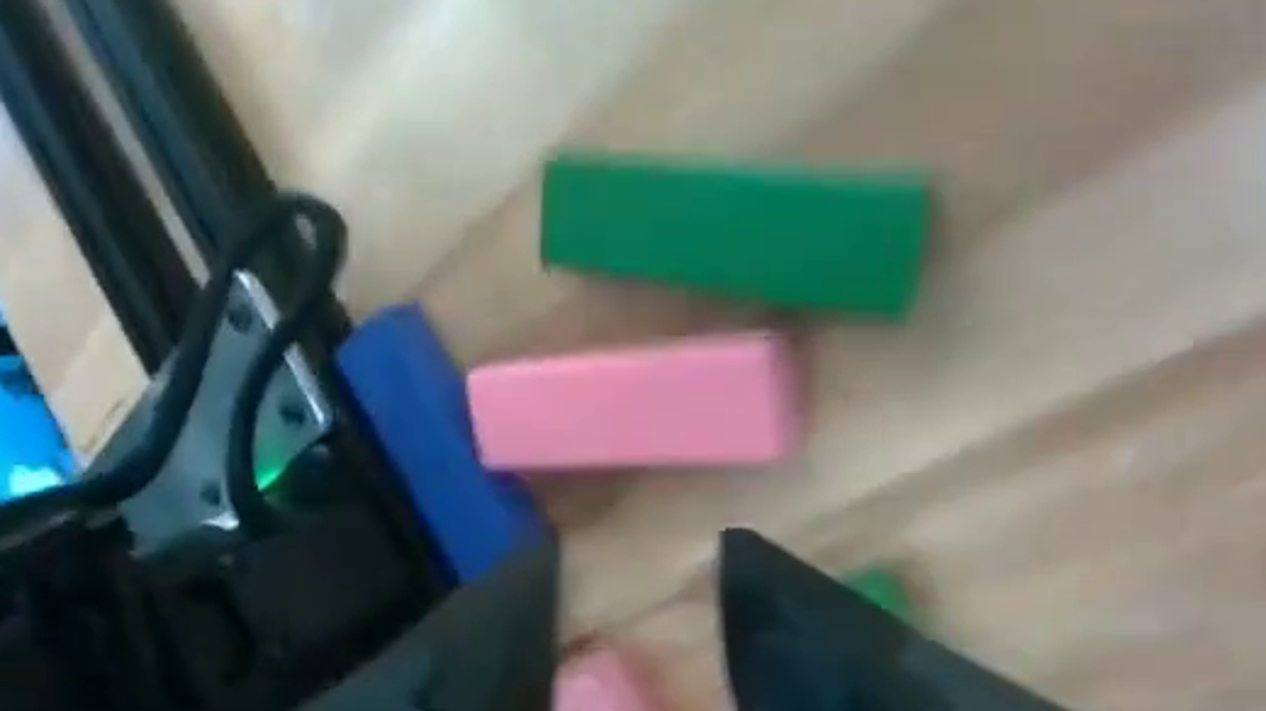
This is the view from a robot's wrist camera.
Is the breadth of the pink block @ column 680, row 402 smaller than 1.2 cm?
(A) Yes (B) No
(B)
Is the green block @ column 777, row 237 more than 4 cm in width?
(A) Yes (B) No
(B)
